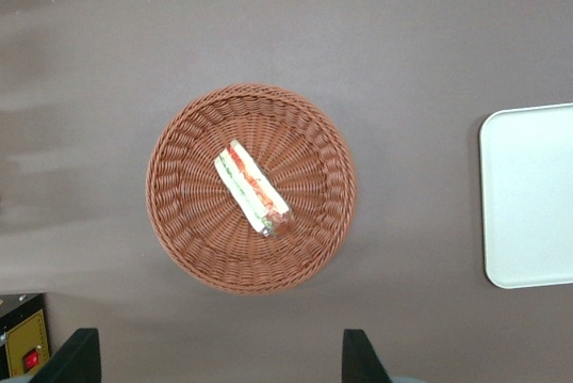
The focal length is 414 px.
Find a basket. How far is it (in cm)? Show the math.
Position in the image: (178, 236)
Edge pixels: (146, 188), (356, 188)
Size in the image = 356 − 146 = 210 px
True size ≈ 29.2 cm
Depth = focal length × true size / size in the image = 414 × 29.2 / 210 = 57.6 cm
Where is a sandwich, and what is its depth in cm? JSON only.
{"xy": [253, 188], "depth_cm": 54.7}
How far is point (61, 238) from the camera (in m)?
0.654
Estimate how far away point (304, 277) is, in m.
0.586
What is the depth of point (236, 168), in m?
0.568
